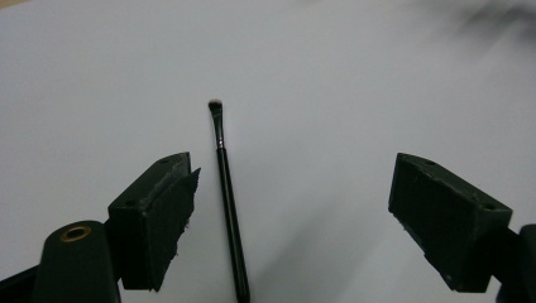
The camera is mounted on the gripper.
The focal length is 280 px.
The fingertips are 0.074 metres off the table.
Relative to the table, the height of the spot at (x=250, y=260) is 0.000 metres.
